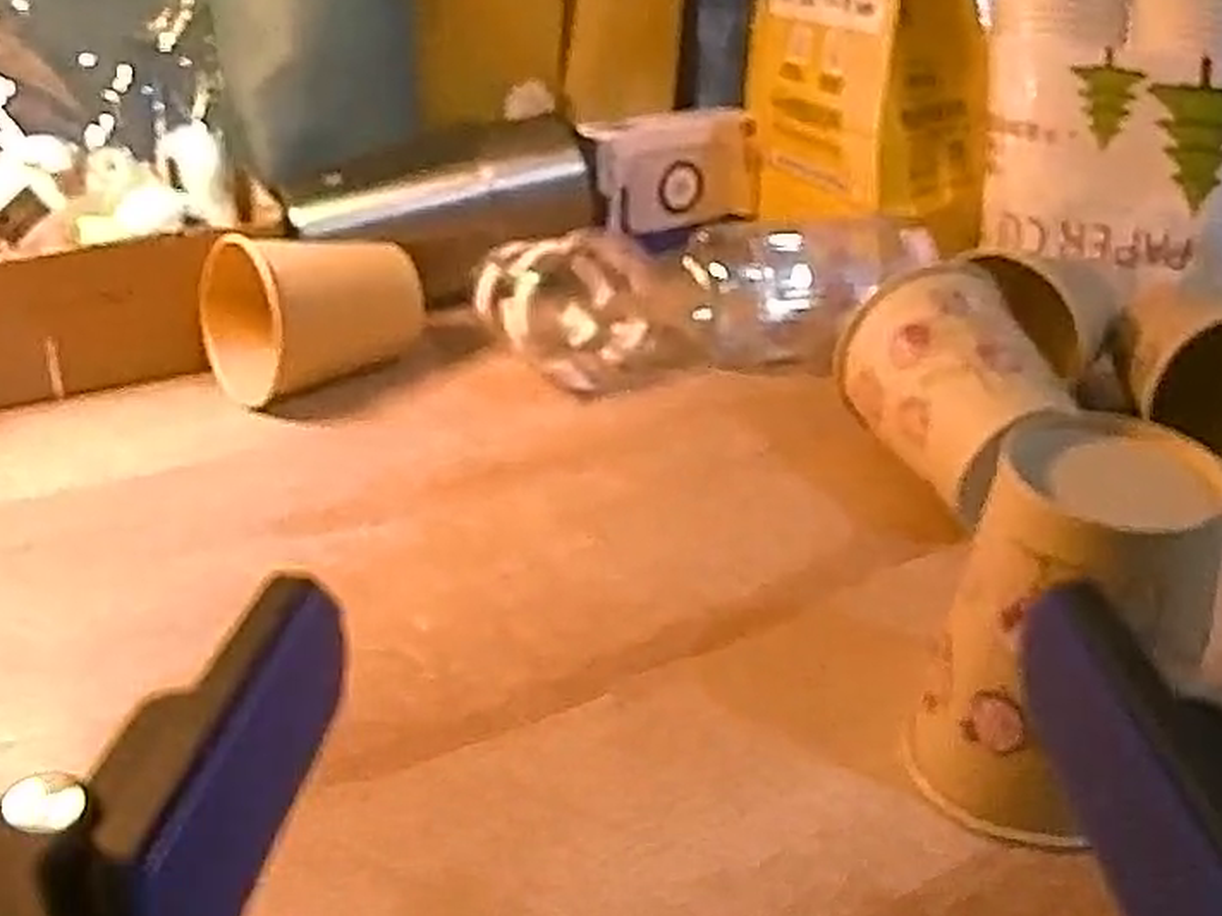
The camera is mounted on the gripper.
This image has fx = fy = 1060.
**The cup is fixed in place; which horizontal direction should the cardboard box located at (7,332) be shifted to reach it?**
Right

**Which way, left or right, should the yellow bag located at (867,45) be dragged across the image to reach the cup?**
Left

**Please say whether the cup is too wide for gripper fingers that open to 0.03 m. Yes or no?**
Yes

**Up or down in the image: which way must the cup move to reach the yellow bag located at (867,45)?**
Up

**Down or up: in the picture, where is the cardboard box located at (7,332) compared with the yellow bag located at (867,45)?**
Down

